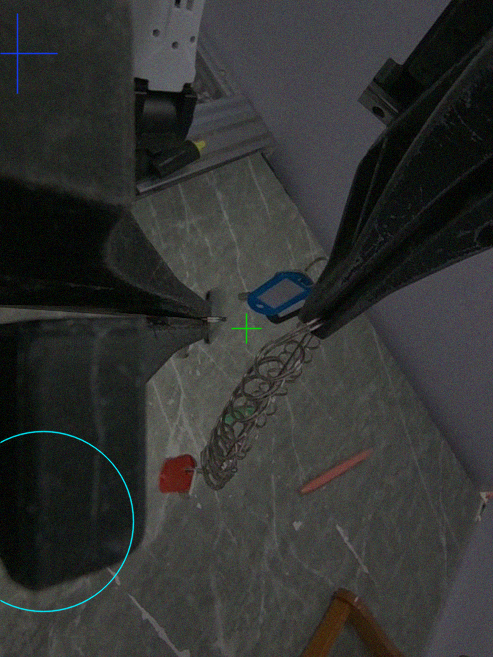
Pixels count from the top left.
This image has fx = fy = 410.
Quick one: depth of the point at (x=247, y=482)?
18.4 inches.
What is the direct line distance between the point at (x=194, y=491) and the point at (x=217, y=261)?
11.1 inches.
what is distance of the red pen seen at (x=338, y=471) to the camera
21.3 inches.
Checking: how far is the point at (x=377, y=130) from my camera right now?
21.5 inches.
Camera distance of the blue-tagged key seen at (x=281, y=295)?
8.7 inches.
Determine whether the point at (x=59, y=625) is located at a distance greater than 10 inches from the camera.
Yes.
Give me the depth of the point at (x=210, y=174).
22.2 inches.
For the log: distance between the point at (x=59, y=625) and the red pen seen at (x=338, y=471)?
13.8 inches.
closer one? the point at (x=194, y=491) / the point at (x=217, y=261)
The point at (x=194, y=491).
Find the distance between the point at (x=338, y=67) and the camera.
21.1 inches.
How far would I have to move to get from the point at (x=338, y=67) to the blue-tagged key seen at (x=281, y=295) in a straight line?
18.6 inches.
